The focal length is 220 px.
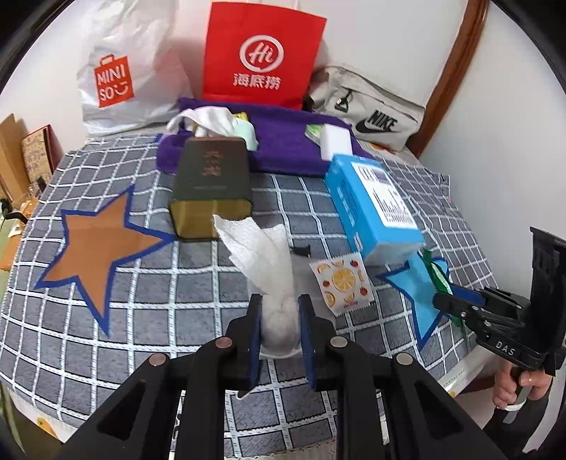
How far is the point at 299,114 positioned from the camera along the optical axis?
1.364ft

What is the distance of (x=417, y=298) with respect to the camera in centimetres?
24.0

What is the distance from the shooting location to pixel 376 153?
0.463m

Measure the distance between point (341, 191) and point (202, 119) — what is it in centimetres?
23.0

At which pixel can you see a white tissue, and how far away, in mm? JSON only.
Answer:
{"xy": [260, 247], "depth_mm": 134}

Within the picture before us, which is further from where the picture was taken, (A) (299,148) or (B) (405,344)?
(A) (299,148)

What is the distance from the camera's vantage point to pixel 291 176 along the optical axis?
1.050ft

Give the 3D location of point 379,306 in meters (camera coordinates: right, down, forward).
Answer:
(0.113, 0.069, 0.223)

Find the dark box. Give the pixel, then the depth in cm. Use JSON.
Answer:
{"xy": [208, 183], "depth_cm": 18.9}

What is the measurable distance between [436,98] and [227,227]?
822mm

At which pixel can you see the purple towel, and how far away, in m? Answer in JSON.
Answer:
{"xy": [283, 141], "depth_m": 0.374}

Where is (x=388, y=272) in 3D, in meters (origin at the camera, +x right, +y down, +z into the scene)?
(0.141, 0.035, 0.254)

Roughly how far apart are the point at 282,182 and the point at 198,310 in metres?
0.210

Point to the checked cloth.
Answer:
(105, 354)

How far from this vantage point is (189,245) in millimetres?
218

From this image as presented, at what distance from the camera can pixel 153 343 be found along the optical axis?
0.153 metres

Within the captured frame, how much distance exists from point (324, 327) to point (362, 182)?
224 millimetres

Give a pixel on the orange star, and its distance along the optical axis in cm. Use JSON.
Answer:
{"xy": [102, 244], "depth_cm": 18.9}

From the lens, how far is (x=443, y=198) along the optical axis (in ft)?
1.424

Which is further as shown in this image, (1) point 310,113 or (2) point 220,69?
(1) point 310,113

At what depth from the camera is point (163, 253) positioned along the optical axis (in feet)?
0.671
